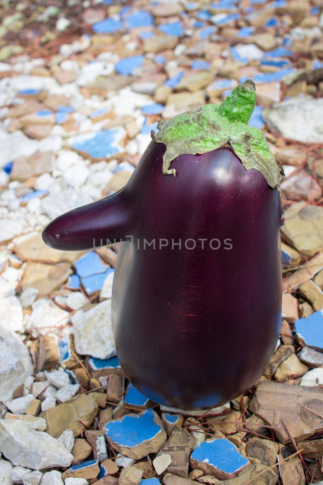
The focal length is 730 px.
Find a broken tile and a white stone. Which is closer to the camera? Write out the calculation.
Broken tile: at (136, 434), depth ≈ 41.2 cm
White stone: at (94, 332), depth ≈ 47.2 cm
Depths: 41.2 < 47.2
Closer: broken tile
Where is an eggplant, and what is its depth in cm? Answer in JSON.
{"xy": [192, 256], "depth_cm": 35.6}
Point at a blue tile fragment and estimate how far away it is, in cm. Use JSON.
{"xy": [220, 456], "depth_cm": 39.9}
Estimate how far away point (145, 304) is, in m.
0.38
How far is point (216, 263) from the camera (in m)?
0.36
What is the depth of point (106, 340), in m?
0.47
